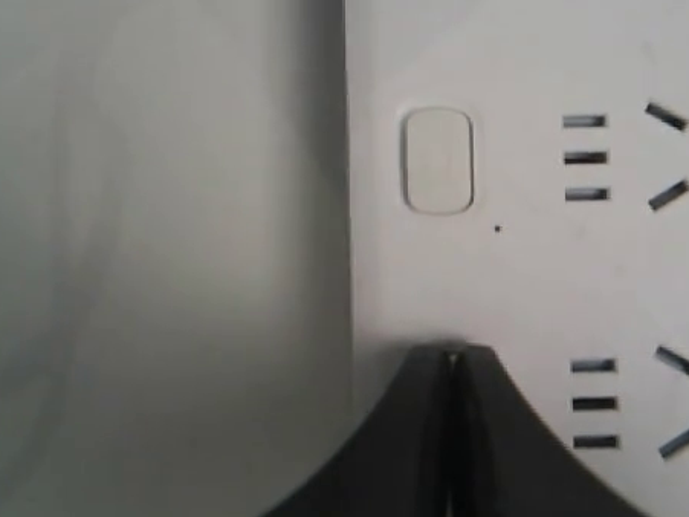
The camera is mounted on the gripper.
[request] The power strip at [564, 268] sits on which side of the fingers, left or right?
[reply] right
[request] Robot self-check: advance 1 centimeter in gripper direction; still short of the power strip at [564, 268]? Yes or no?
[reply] Yes.
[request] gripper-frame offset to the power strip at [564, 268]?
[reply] 0.8 inches right; 0.9 inches up; 0.8 inches forward.
